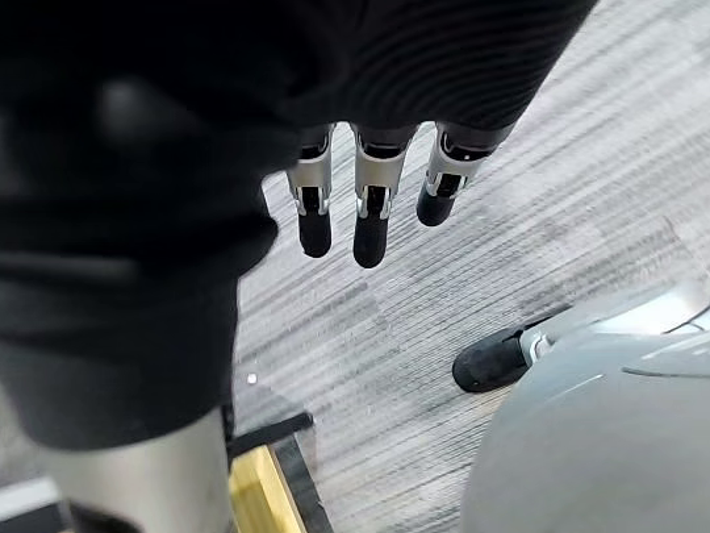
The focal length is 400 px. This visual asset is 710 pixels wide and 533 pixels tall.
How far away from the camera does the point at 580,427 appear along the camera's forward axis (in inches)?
4.58

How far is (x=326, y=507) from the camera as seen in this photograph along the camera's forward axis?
23.43 inches

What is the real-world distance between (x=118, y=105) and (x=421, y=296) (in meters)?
0.566

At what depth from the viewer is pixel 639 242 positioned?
0.501m

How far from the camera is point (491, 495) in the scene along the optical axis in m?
0.123

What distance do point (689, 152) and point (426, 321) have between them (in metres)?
0.383

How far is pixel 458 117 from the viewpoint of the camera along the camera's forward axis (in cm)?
8.7

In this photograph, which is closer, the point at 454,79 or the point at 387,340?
the point at 454,79

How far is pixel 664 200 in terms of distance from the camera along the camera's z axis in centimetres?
49.7

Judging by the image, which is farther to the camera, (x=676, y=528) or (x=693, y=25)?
(x=693, y=25)

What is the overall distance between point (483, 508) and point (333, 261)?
0.538m

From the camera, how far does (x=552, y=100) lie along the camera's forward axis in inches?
22.06

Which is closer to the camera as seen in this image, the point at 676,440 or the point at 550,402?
the point at 676,440

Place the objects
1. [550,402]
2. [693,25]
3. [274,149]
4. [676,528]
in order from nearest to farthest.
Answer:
1. [274,149]
2. [676,528]
3. [550,402]
4. [693,25]

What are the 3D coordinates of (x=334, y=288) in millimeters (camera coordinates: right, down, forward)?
(-34, 37, 641)

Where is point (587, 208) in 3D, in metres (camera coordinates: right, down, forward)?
(0.299, -0.074, 0.526)

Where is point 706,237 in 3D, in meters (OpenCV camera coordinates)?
(0.412, -0.034, 0.478)

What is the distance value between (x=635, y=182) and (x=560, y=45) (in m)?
0.545

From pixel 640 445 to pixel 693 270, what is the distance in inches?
19.86

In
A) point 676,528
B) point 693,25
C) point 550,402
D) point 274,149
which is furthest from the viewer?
point 693,25

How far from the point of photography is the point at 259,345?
677 mm

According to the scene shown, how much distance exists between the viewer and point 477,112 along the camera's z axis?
0.086 m

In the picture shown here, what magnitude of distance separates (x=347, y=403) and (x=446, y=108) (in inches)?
22.80
